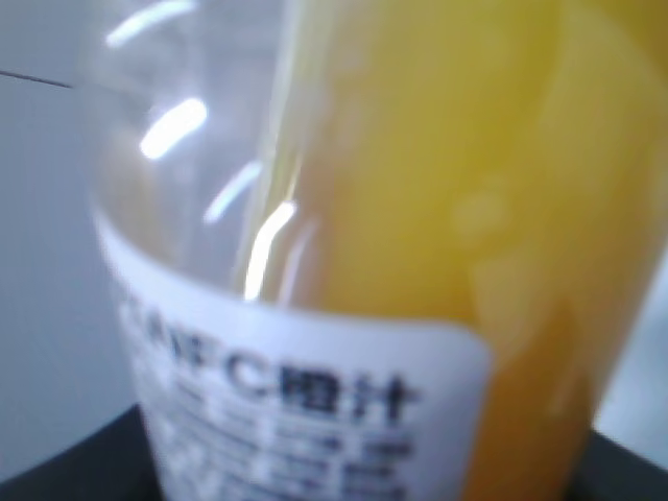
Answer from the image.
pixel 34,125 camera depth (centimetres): 45.2
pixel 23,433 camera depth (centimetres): 37.2
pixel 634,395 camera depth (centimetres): 15.1
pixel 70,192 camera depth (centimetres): 43.8
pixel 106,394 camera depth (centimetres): 39.2
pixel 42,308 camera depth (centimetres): 40.4
